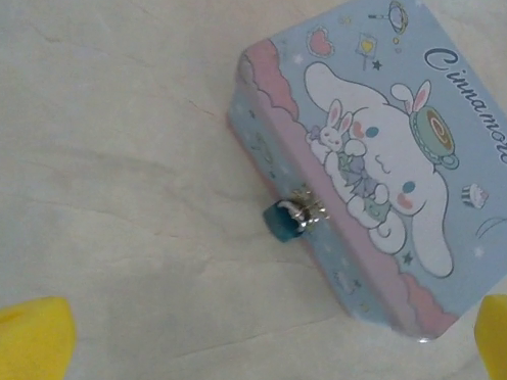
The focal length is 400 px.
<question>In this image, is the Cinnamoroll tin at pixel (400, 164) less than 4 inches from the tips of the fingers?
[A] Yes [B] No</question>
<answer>B</answer>
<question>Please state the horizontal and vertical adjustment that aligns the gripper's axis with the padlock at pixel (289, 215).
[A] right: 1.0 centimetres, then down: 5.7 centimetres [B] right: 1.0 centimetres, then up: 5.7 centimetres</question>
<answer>A</answer>
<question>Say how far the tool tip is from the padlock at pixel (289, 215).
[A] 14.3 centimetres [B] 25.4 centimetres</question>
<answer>A</answer>
